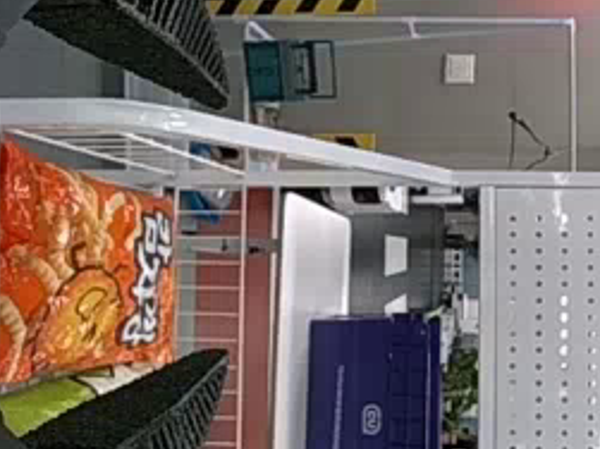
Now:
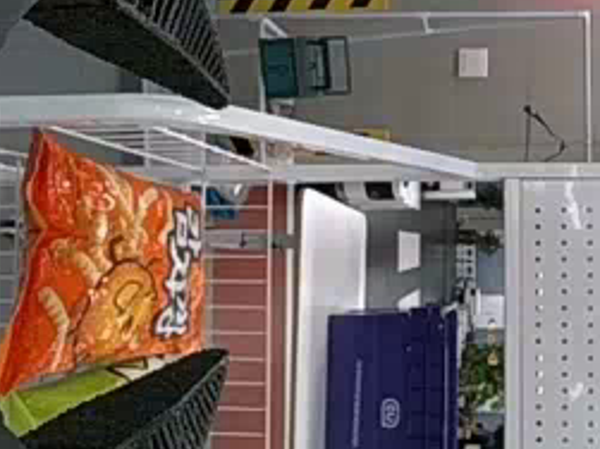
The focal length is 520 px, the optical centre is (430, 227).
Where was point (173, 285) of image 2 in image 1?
[140, 292]
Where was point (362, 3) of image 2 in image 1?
[349, 7]
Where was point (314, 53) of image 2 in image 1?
[300, 56]
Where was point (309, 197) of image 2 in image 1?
[292, 202]
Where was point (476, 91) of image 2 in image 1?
[462, 97]
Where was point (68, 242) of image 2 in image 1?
[26, 248]
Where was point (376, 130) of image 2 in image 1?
[361, 134]
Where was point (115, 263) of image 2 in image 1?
[78, 270]
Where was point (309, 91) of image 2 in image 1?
[294, 95]
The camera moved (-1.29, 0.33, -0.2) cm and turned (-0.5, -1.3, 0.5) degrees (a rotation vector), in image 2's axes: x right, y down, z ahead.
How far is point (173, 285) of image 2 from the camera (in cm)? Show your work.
Match in image 1: (140, 292)
Lens distortion: small
Corrected for the turn = (140, 292) rotated by (0.5, 1.3, -0.5) degrees = (156, 289)
Disparity in x = 156 − 173 = -17 px
Pixels from centre = 156 − 430 = -274 px
Depth = (focal length × move right − pixels from centre × move ahead) ÷ disparity = (520 × (-1.29) − (-274) × (-0.2)) ÷ (-17) = (-670.8 − 54.8) ÷ (-17) = -725.6 ÷ (-17) = 42.7 cm
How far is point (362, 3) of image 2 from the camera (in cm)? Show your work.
Match in image 1: (349, 7)
Lens distortion: small
Corrected for the turn = (349, 7) rotated by (0.5, 1.3, -0.5) degrees = (359, 3)
Disparity in x = 359 − 362 = -3 px, too small to triangulate
Depth by eye ≈ 225.3 cm
